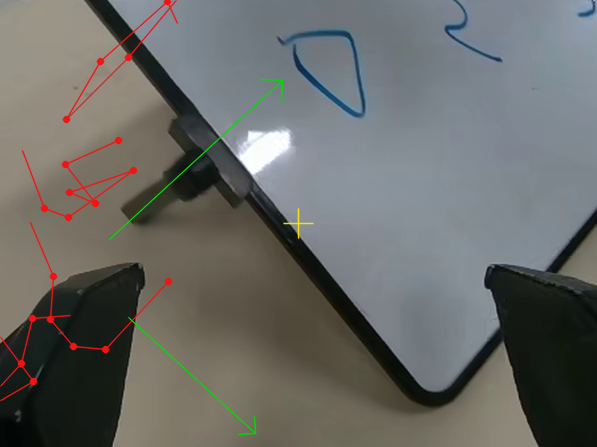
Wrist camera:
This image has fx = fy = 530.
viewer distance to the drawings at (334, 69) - 18.4 cm
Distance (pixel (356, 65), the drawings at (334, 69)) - 0.9 cm
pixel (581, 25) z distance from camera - 24.1 cm
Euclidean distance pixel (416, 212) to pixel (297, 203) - 4.4 cm
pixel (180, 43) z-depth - 16.4 cm
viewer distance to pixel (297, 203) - 16.7 cm
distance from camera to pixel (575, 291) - 7.9 cm
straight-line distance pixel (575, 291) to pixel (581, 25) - 20.9 cm
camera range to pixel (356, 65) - 18.8 cm
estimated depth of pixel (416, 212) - 18.2 cm
